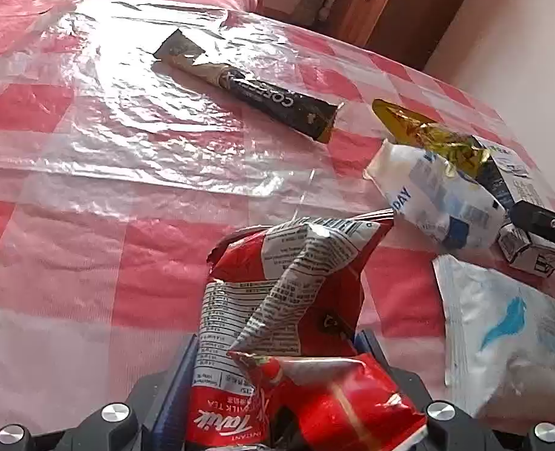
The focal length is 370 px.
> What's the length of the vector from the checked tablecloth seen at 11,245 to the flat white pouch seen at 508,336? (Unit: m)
0.23
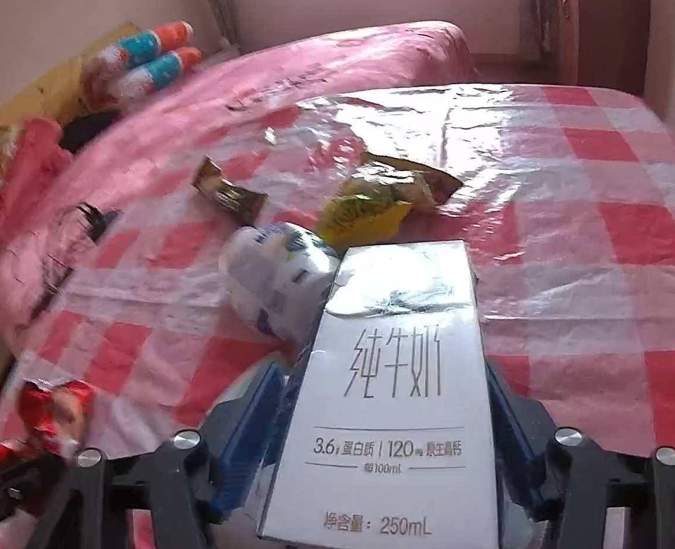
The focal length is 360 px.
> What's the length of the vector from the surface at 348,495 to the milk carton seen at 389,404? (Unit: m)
0.03
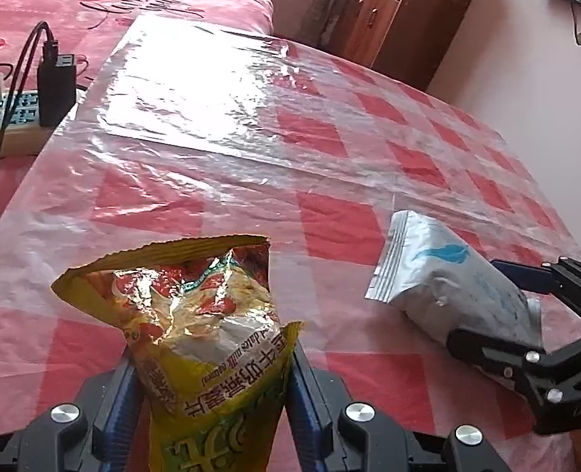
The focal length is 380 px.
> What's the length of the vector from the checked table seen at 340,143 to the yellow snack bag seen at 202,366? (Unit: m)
0.25
